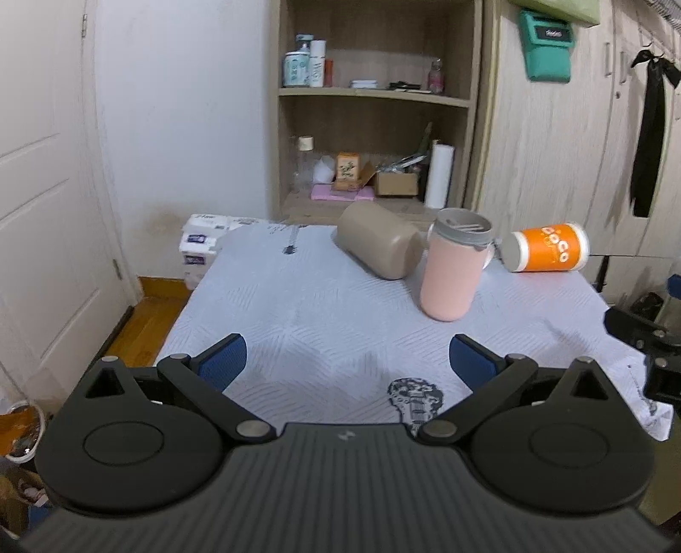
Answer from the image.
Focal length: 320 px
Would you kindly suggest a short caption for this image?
Robot gripper facing containers on a cloth-covered surface
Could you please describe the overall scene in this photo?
A black gripper with blue pads faces a surface covered with a pale cloth, on which a beige container, a pink cup-like container with a grey top and an orange and white cylinder are placed. Behind it are wooden shelves holding assorted household items, with light wood-toned cabinet doors to the right. A white door stands on the left beside a plain pale wall.
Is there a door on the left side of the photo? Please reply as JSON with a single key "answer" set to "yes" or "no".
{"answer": "yes"}
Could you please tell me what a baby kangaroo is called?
A baby kangaroo is called a joey.
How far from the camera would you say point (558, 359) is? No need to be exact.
It's 287 millimeters away.
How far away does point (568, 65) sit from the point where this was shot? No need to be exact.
Approximately 511 millimeters.
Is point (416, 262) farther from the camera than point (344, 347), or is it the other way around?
Point (416, 262), by depth.
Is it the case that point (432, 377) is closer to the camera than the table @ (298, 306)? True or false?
true
